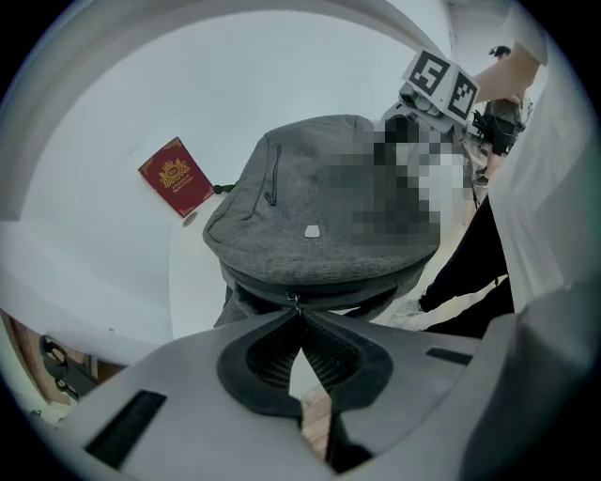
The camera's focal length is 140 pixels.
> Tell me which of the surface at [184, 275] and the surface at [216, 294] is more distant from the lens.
surface at [184, 275]
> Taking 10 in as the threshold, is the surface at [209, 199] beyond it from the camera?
yep
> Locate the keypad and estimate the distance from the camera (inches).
not in this picture
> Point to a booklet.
[176, 175]
